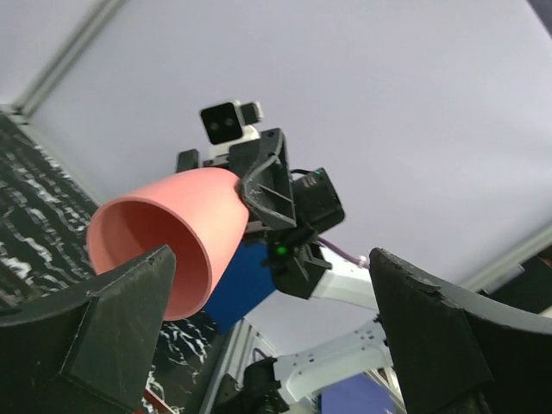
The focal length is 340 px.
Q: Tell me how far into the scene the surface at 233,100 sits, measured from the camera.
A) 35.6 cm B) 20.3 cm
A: A
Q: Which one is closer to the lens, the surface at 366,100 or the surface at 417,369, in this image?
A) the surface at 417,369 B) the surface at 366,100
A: A
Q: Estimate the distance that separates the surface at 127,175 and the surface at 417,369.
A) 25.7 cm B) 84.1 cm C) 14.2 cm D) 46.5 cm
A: B
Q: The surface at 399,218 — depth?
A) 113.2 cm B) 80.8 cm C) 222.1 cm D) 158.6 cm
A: B
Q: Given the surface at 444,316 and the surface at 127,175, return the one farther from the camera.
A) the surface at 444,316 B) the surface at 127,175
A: B
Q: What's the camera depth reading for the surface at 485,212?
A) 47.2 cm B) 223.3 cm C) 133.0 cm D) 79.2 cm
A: D
